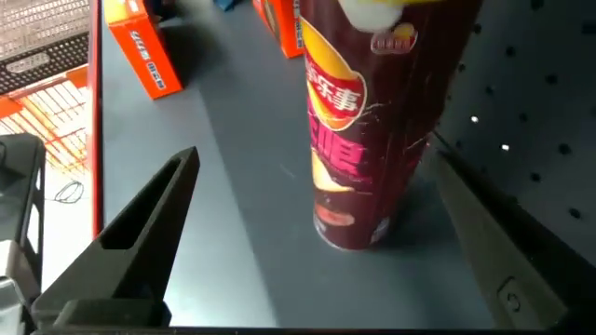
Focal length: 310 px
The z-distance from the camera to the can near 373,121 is 13 cm.
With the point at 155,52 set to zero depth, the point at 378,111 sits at -21 cm.
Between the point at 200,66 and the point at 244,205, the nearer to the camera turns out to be the point at 244,205.
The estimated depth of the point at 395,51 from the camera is 10 cm.
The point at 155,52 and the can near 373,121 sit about 30 cm from each other.
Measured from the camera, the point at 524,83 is 17 cm away.
